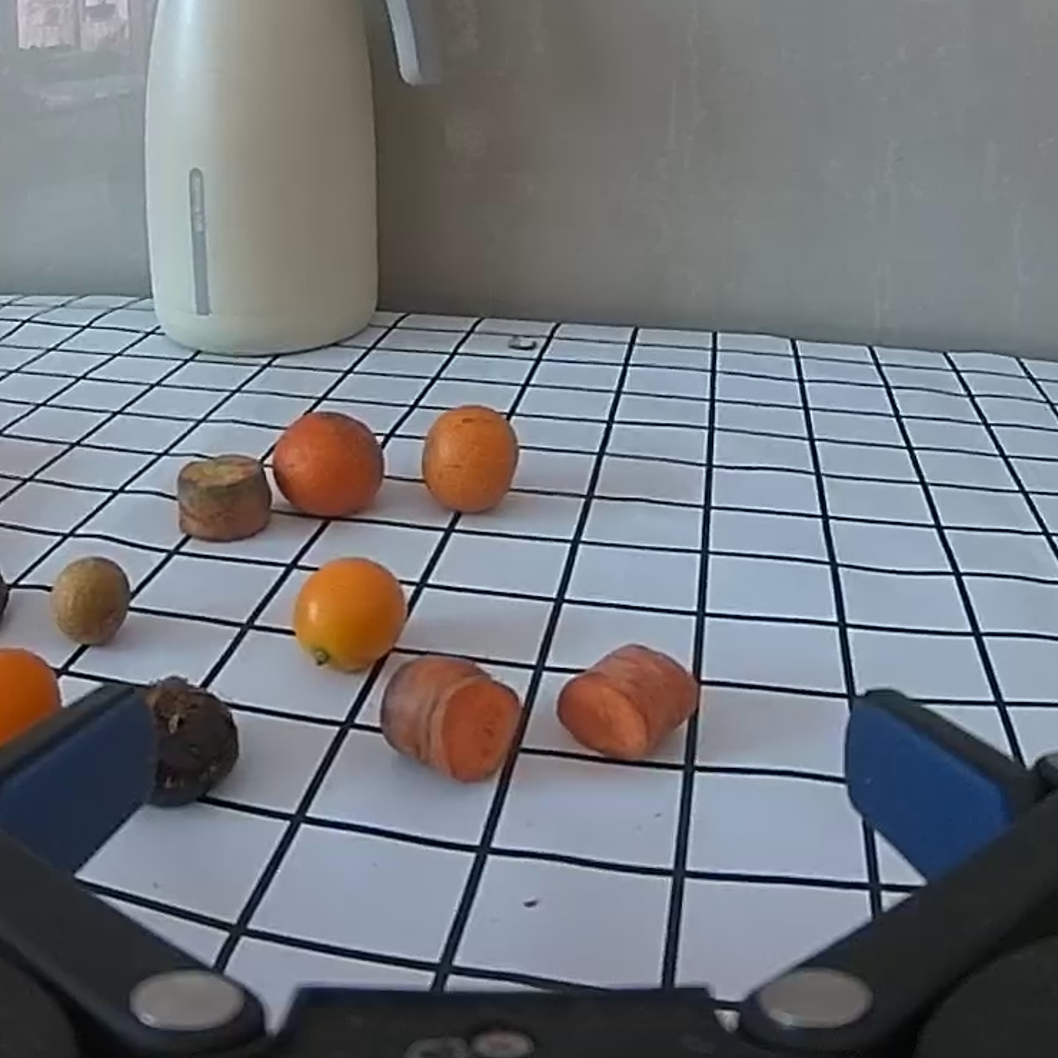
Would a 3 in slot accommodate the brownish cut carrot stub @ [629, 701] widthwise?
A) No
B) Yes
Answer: B
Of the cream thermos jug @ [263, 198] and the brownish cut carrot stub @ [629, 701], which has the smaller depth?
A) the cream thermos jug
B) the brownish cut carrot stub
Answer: B
